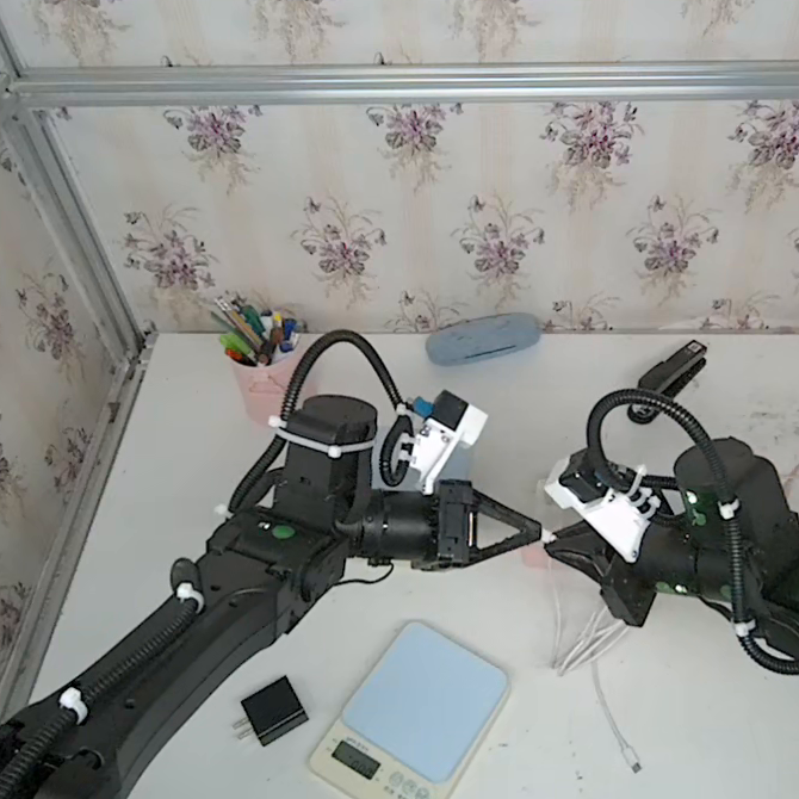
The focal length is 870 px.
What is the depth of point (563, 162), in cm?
107.0
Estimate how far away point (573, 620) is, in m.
0.931
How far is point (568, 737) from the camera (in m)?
0.866
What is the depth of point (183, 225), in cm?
111.8
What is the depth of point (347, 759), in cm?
83.7
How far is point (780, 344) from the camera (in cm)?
122.8
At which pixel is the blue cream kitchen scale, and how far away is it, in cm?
(401, 745), 83.5 cm
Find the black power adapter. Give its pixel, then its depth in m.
(273, 710), 0.858 m
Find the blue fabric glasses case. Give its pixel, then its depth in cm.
(496, 334), 119.0 cm
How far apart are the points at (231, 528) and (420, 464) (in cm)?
16.9
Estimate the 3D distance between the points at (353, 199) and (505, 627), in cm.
56.5
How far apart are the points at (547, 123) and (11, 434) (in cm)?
71.3
